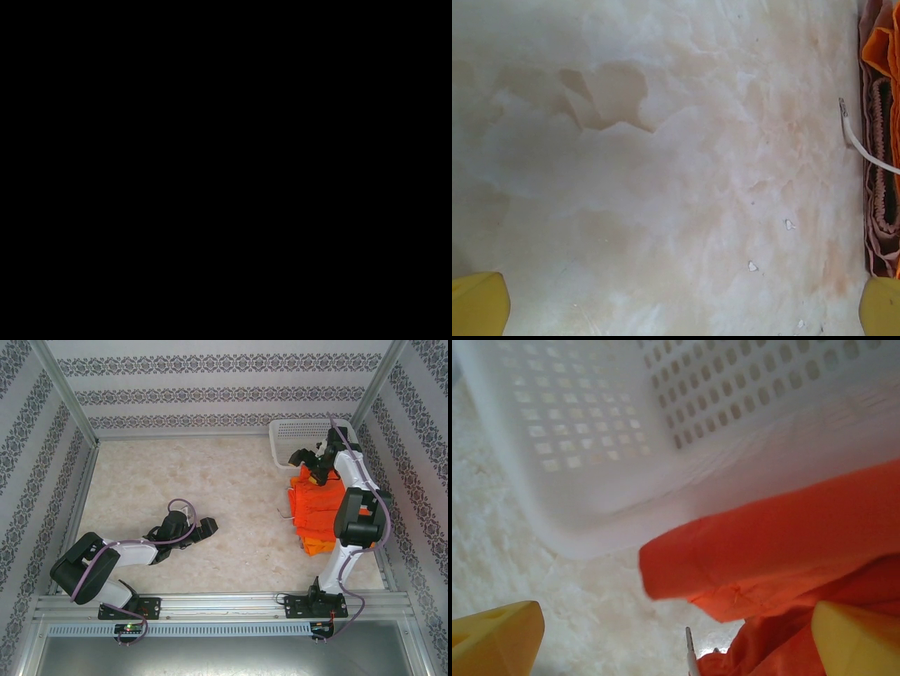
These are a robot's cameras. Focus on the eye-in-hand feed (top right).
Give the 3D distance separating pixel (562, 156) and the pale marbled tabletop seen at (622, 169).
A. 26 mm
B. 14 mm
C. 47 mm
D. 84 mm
A. 26 mm
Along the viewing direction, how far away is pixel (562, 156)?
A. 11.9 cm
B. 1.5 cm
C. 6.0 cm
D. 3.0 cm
A. 11.9 cm
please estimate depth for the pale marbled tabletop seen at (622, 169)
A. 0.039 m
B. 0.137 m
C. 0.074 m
B. 0.137 m
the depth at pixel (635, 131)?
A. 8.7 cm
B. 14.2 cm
B. 14.2 cm
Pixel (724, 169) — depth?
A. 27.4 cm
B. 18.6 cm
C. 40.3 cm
B. 18.6 cm
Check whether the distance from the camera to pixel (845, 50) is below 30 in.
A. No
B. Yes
B. Yes
